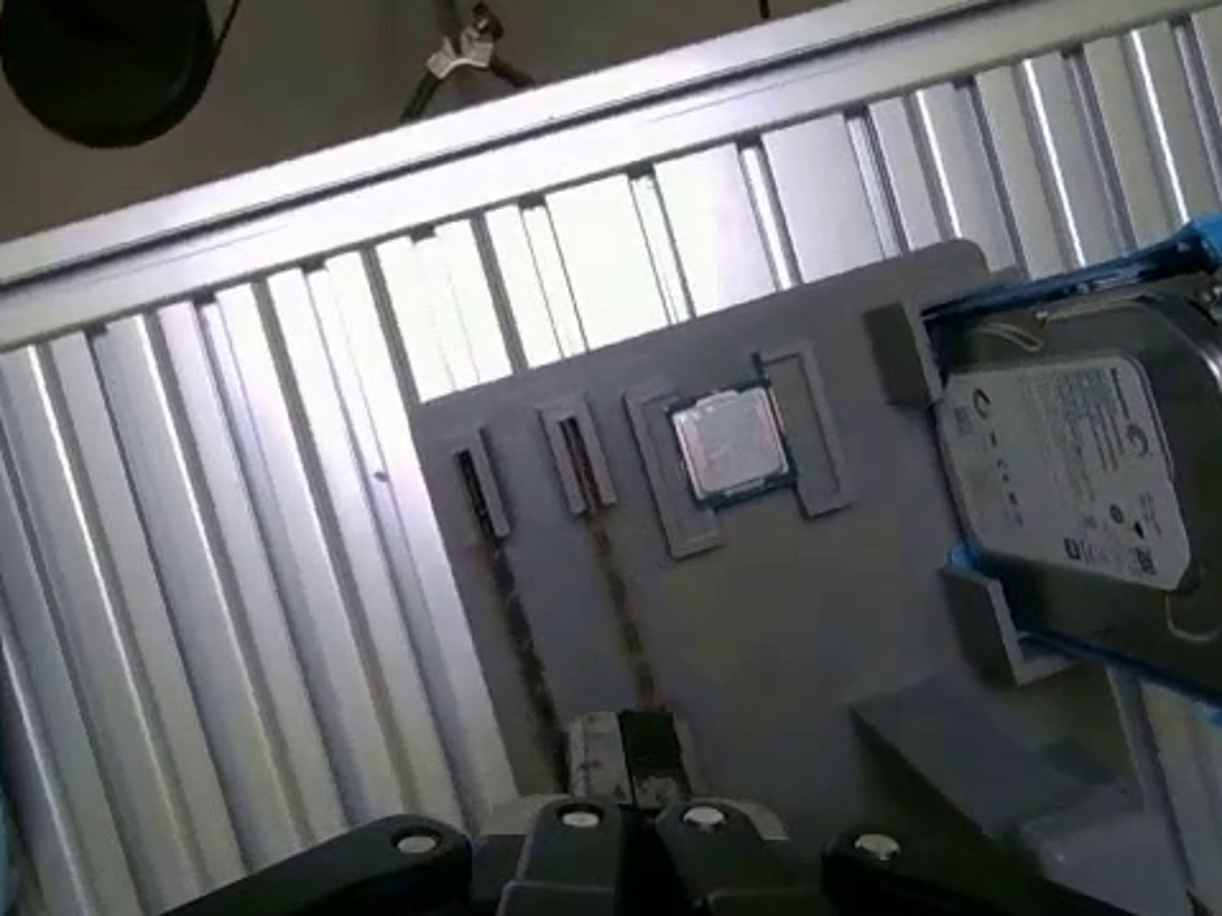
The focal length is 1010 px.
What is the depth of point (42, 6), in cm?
114.0
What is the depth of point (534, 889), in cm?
9.4
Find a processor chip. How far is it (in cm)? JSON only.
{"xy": [728, 437], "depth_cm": 33.6}
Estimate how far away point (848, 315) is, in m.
0.347
